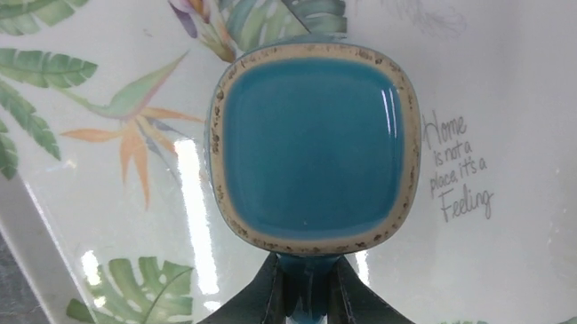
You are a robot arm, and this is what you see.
The width of the blue mug at (313,135) is 6 centimeters.
